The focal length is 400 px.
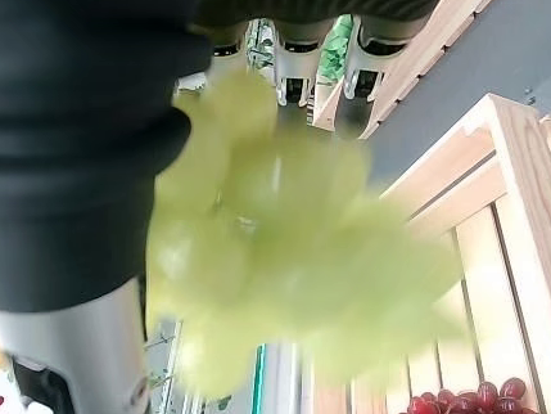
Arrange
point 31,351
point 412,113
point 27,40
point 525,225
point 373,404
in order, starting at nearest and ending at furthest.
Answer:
point 27,40 → point 31,351 → point 525,225 → point 373,404 → point 412,113

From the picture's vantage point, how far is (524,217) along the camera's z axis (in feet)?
0.848

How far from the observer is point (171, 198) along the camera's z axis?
0.359ft

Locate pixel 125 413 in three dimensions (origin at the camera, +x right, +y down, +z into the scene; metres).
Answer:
(-0.032, 0.044, 0.080)

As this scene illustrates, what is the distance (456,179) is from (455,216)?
51 millimetres

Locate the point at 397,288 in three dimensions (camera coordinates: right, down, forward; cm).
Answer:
(4.2, 2.9, 14.3)

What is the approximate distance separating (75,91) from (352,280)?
0.345 ft

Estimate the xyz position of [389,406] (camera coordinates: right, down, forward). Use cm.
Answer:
(13.1, 23.1, 46.6)

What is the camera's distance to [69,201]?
2.18 inches

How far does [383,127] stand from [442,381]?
414mm

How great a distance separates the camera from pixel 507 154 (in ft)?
0.943

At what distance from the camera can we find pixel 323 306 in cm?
13.1

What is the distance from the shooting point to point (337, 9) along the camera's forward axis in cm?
9.7

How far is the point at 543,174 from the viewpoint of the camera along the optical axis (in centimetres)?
28.8

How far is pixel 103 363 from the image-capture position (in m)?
0.072

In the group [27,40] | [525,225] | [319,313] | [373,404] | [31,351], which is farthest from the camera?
[373,404]

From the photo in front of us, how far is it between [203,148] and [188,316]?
53 mm

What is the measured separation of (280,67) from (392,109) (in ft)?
1.811

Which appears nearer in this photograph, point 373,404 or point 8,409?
point 373,404

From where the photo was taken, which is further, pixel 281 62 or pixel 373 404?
pixel 373 404

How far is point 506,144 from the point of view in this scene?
11.53 inches

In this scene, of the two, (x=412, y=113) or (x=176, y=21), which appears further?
(x=412, y=113)
